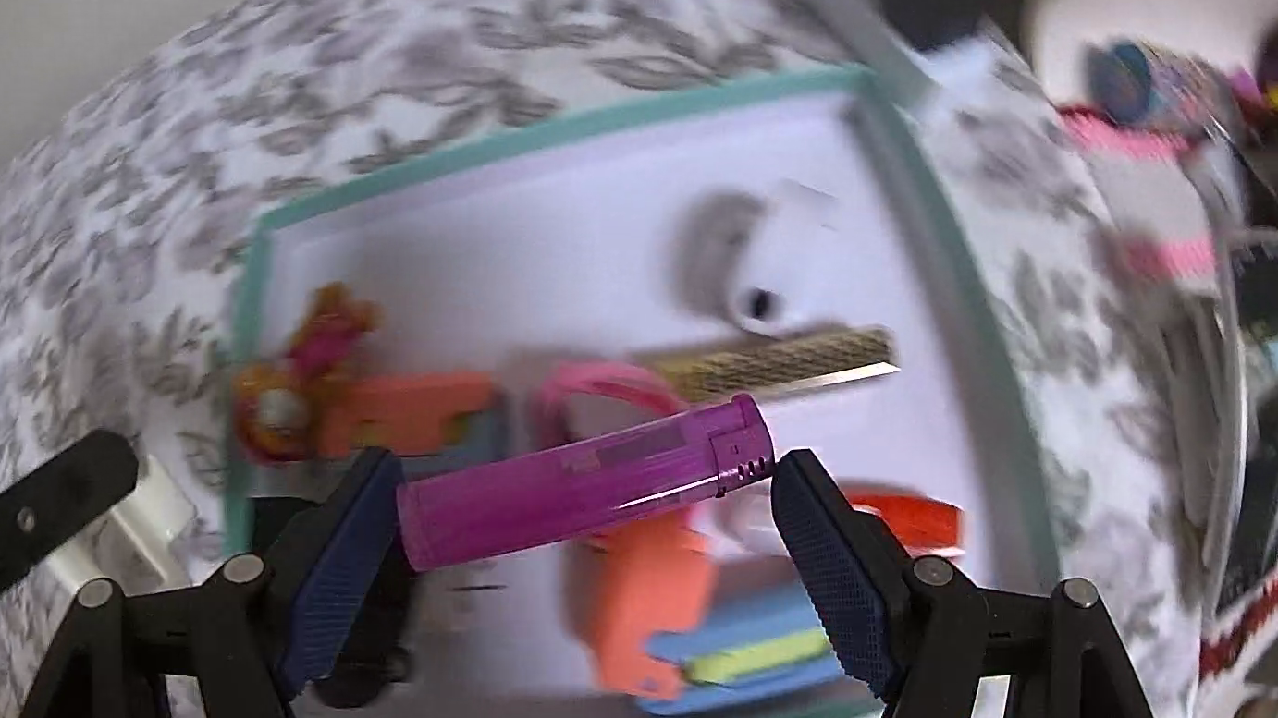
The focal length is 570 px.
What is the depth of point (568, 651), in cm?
17.0
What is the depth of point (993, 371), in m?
0.160
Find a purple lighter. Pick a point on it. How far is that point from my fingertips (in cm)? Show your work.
Where the fingertips would meet: pixel (586, 456), depth ≈ 12.9 cm
Purple lighter: pixel (491, 509), depth ≈ 10.8 cm
Ahead = object depth - fingertip depth = 10.8 - 12.9 = -2.1 cm
Right of the fingertips ≈ -1.9 cm
Down from the fingertips ≈ 0.6 cm
Distance = √(ahead² + right² + down²) = √((-2.1)² + (-1.9)² + 0.6²) = 2.9 cm
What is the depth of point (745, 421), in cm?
11.8
